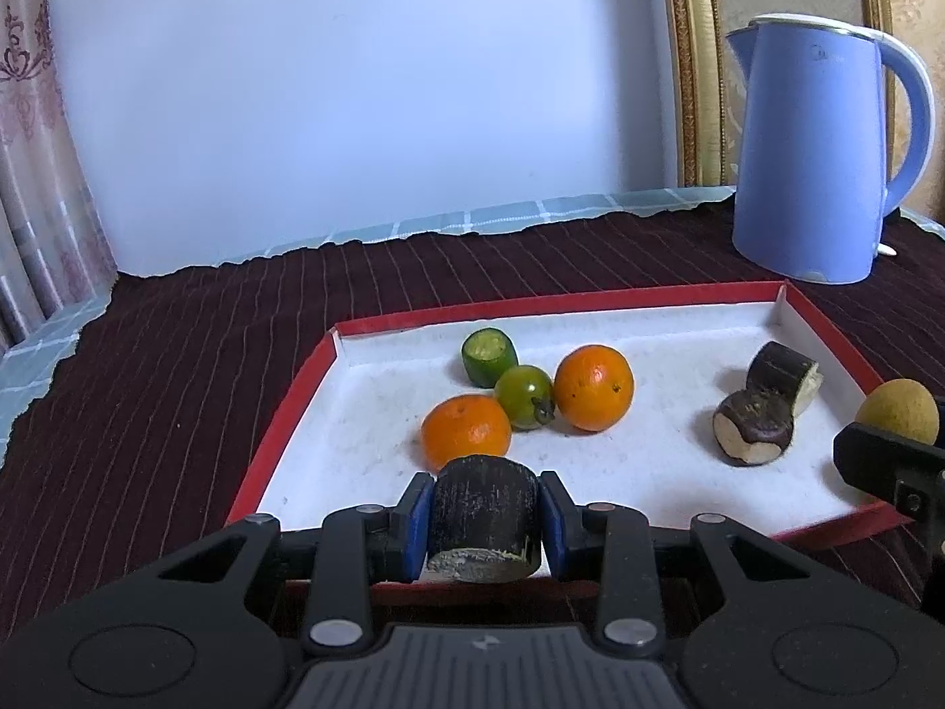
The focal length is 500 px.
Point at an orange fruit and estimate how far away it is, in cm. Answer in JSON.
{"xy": [595, 382], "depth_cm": 24.1}
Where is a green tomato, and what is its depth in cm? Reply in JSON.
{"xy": [524, 388], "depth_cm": 25.5}
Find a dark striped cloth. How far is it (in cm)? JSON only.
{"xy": [129, 461], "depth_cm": 28.6}
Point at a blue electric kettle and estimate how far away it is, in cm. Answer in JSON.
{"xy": [815, 192], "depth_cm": 33.5}
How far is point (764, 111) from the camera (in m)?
0.340
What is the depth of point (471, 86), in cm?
73.8
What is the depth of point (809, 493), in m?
0.199
